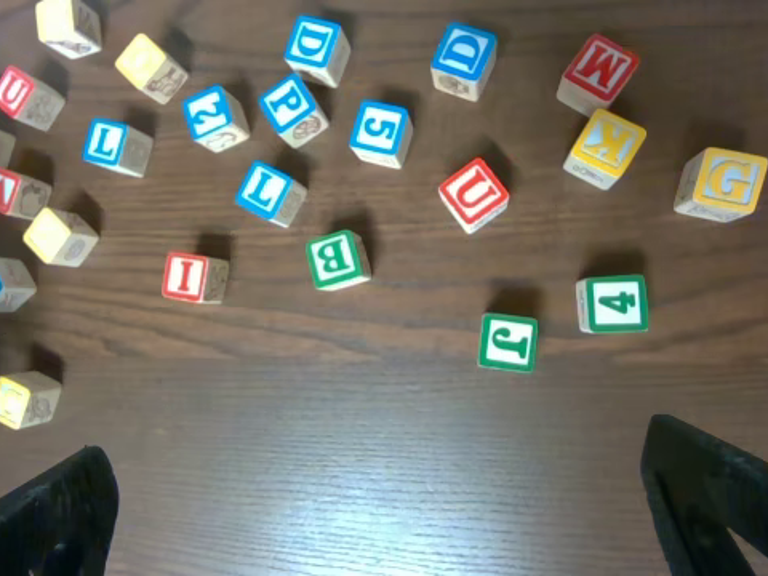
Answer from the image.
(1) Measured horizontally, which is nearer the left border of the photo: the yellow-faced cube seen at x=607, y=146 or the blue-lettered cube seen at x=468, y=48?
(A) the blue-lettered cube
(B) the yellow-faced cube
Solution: (A)
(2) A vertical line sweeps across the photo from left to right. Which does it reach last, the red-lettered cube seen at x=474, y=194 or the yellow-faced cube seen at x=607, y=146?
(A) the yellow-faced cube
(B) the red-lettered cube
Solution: (A)
